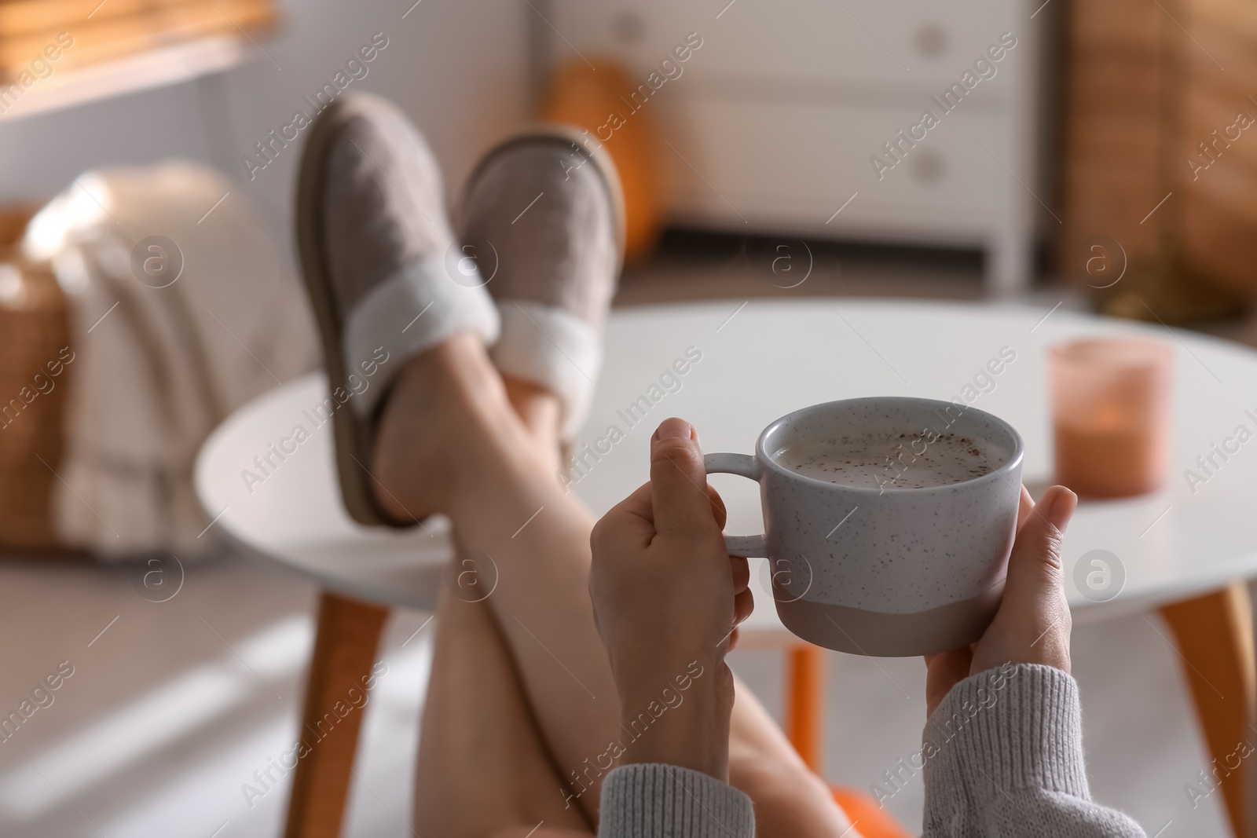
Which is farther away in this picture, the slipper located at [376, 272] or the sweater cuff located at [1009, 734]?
The slipper
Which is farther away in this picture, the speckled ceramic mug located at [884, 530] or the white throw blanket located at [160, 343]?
The white throw blanket
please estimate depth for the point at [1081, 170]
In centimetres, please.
265.5cm
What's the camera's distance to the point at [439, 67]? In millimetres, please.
2817mm
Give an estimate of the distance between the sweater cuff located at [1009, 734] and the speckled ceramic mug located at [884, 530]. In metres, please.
0.111m
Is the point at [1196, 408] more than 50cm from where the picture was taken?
Yep
